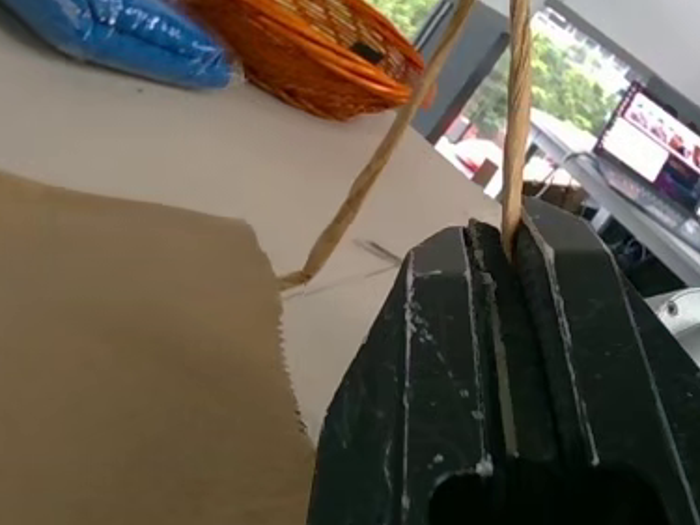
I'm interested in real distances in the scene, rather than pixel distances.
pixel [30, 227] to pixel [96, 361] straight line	7 centimetres.
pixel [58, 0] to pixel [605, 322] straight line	42 centimetres.
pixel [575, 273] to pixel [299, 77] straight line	52 centimetres.
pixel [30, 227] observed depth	30 centimetres.
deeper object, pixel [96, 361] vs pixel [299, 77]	Pixel [299, 77].
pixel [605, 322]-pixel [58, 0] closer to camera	Pixel [605, 322].
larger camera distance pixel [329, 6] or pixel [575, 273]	Pixel [329, 6].
